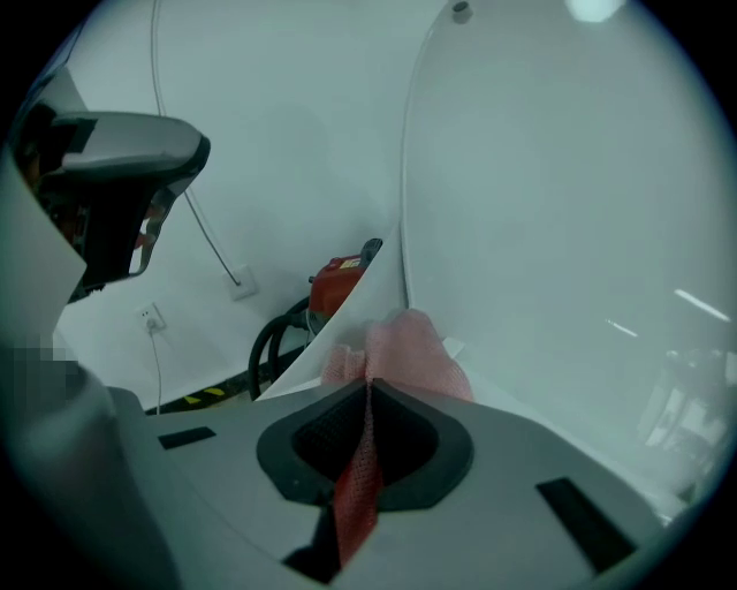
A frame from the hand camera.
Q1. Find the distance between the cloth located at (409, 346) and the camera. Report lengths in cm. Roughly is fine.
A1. 12 centimeters

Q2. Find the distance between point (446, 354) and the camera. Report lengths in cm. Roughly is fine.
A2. 12 centimeters

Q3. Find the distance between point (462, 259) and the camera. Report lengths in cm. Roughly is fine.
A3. 10 centimeters

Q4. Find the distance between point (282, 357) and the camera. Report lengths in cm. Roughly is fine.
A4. 61 centimeters

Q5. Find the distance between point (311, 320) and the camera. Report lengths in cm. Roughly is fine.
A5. 40 centimeters

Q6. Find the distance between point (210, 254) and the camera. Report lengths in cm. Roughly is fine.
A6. 41 centimeters

